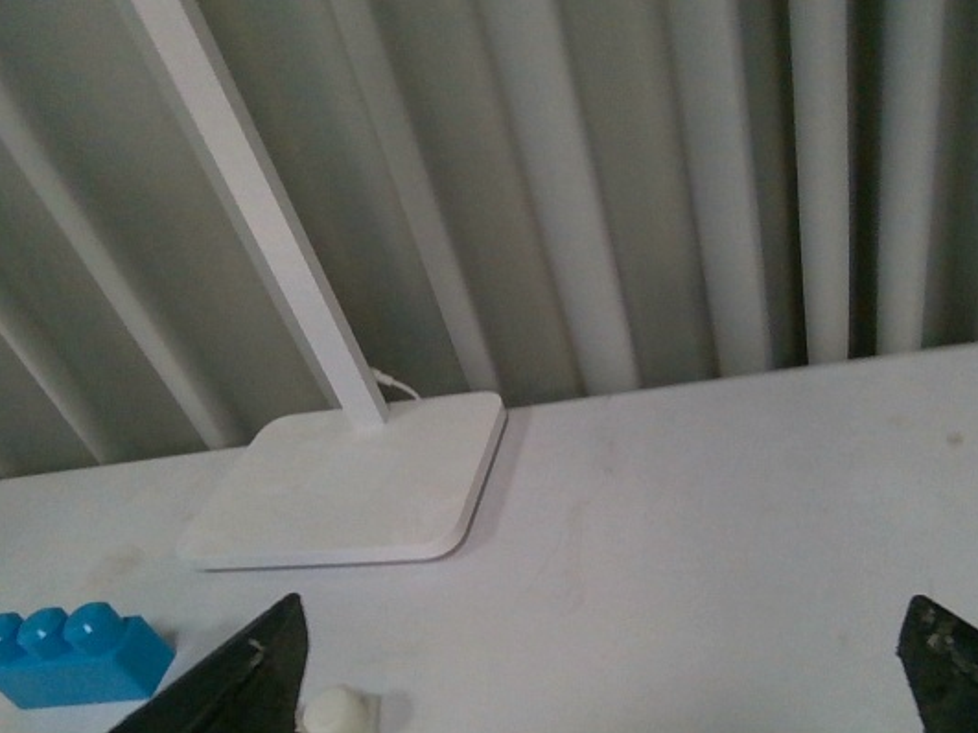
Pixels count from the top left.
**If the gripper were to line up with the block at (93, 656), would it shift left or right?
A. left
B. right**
A. left

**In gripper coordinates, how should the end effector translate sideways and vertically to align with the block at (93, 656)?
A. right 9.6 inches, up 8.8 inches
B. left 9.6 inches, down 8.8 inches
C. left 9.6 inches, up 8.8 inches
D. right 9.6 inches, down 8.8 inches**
B. left 9.6 inches, down 8.8 inches

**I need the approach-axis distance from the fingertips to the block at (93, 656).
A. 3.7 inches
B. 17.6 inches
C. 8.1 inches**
C. 8.1 inches

